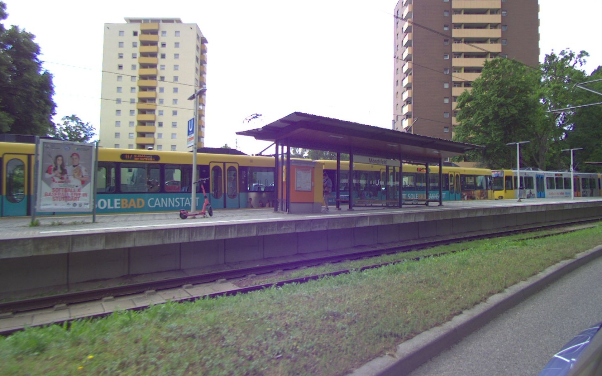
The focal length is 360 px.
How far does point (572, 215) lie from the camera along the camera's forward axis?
77.2ft

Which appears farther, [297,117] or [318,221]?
[297,117]

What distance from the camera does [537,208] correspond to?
751 inches

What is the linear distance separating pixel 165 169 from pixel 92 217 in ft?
12.7

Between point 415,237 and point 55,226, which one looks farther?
point 415,237

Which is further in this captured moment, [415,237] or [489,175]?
[489,175]

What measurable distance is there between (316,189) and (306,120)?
2.91 m

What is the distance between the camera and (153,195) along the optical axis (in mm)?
14015

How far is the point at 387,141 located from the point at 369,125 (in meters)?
2.07

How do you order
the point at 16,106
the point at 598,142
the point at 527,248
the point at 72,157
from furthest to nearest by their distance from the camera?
the point at 598,142
the point at 16,106
the point at 72,157
the point at 527,248

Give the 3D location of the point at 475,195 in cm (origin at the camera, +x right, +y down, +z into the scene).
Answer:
(1327, 56, 2804)

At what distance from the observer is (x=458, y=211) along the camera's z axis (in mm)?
14732

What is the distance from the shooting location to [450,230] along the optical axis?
51.4 ft

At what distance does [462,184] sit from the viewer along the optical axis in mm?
27147

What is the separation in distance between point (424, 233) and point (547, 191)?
26.5 meters

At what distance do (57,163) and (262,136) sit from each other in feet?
24.2

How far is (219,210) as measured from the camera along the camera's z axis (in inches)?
590

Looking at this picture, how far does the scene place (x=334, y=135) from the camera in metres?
13.8

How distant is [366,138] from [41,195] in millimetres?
11076

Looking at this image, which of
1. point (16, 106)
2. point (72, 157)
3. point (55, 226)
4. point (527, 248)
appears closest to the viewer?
point (527, 248)

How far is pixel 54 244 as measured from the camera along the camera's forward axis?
655cm

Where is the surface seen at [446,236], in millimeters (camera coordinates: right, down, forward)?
(5748, 1856, 14550)

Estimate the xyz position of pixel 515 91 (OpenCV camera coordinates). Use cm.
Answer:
(2417, -1057, 4152)
